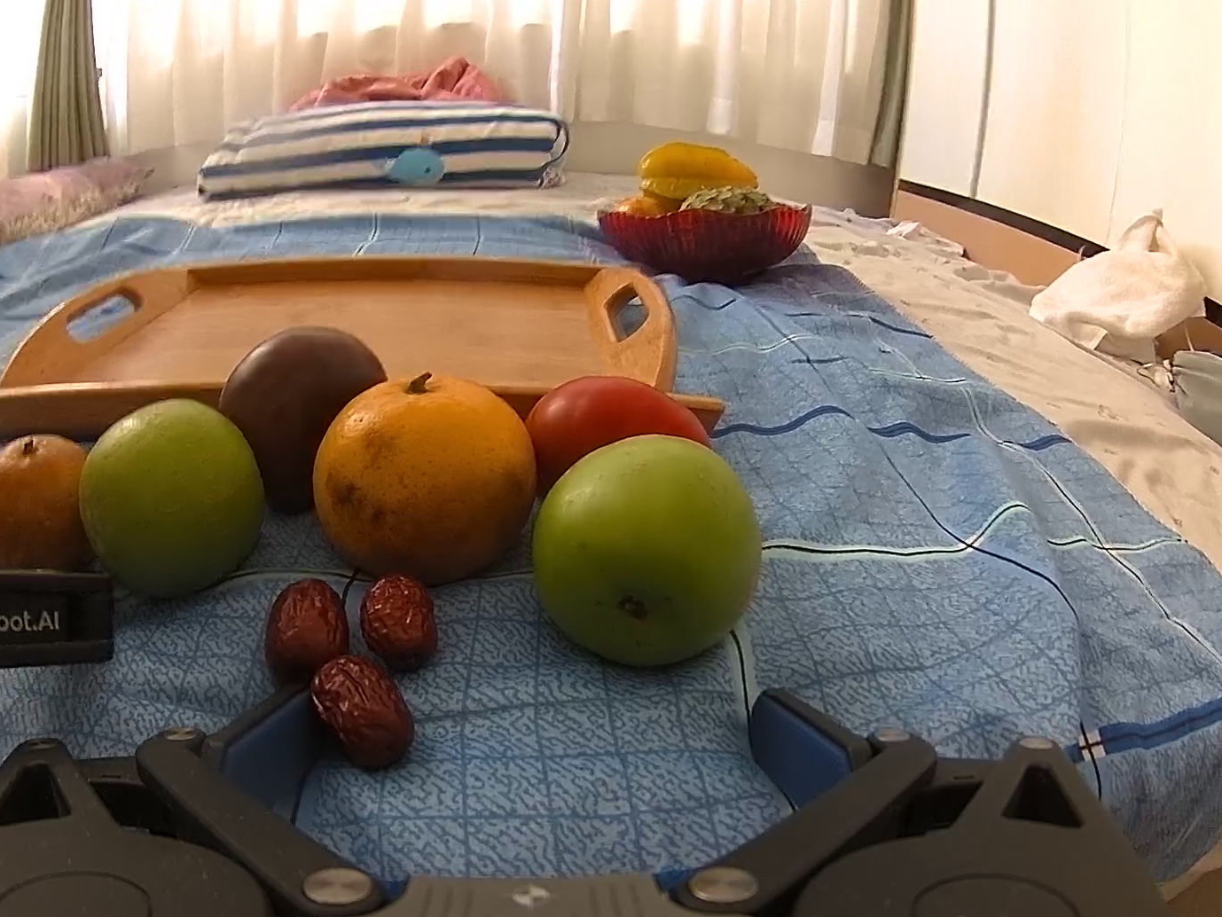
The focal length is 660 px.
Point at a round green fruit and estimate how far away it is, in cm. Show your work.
Location: (646, 542)
Endpoints: (646, 435), (646, 666)
Apparent size = 666 - 435 = 231 px
Actual size ≈ 5.6 cm
Depth = focal length * actual size / apparent size = 660 * 5.6 / 231 = 16.0 cm
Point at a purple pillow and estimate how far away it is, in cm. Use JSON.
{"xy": [11, 209], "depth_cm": 95.0}
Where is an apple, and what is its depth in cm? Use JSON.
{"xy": [587, 413], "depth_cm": 20.0}
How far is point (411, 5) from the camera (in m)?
1.297
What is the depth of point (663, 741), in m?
0.140
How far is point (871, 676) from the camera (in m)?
0.153
